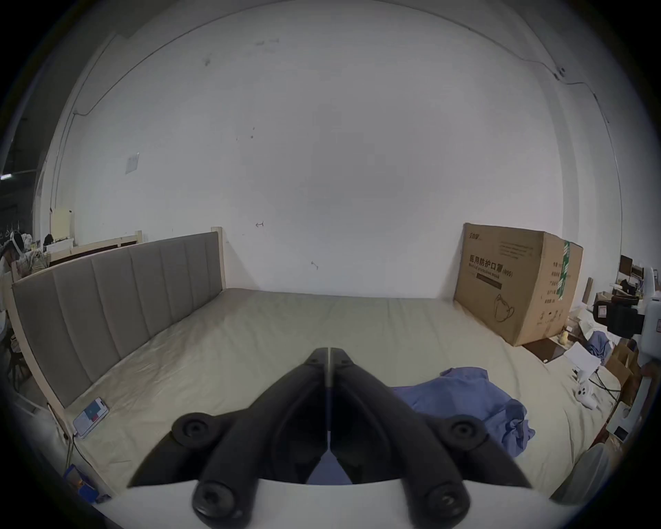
How far off is the point at column 269, row 298 from whoever took this picture?
1) 40.9 inches
2) 23.4 inches
3) 71.4 inches
Answer: 1
Judging from the image, how far is the point at column 360, row 359 from the point at column 416, row 195?
1) 36.3 inches
2) 17.2 inches
Answer: 1
Tell me whether the point at column 360, row 359 is closer to the camera than the point at column 339, row 269.
1) No
2) Yes
Answer: 2
